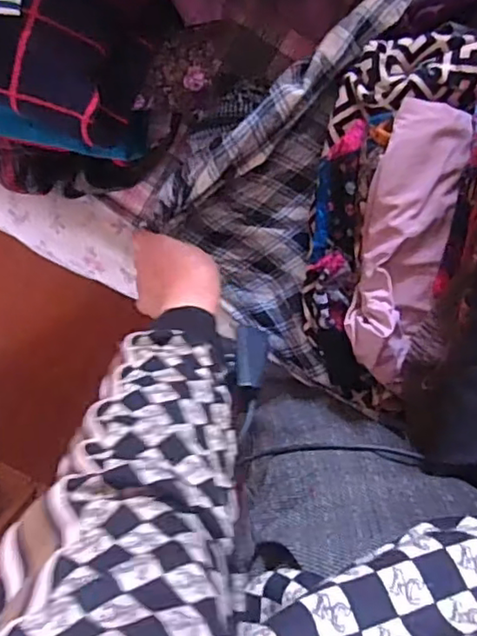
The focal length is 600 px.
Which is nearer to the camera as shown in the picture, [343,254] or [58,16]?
[58,16]

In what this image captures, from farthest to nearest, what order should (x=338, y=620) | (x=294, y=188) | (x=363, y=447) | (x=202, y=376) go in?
(x=294, y=188)
(x=363, y=447)
(x=202, y=376)
(x=338, y=620)

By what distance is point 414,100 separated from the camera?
528 millimetres

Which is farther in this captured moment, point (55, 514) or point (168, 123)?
point (168, 123)

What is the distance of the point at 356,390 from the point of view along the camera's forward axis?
0.64 meters

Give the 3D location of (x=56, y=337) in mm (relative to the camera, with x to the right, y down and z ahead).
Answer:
(-438, 47, 1468)

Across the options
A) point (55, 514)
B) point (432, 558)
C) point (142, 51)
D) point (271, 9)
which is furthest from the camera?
point (271, 9)

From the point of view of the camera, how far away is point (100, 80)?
454mm

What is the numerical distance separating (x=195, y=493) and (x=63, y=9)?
34.8cm

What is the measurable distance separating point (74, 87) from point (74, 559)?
34.1 cm

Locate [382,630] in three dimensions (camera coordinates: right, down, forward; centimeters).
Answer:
(4.8, 10.4, 20.1)

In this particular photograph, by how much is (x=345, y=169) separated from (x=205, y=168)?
0.445ft

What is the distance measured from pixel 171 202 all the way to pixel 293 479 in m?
0.31

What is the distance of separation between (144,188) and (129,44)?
214 millimetres

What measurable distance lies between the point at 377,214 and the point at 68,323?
1.07 metres

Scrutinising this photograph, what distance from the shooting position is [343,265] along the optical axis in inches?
23.44

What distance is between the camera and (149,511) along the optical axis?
27.7cm

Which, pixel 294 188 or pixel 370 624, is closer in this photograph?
pixel 370 624

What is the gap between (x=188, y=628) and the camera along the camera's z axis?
8.61 inches

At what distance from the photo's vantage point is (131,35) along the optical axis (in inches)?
17.92

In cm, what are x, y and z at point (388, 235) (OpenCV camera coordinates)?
(13.7, -7.5, 54.5)

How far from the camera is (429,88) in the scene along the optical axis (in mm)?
537

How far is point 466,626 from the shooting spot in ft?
0.68
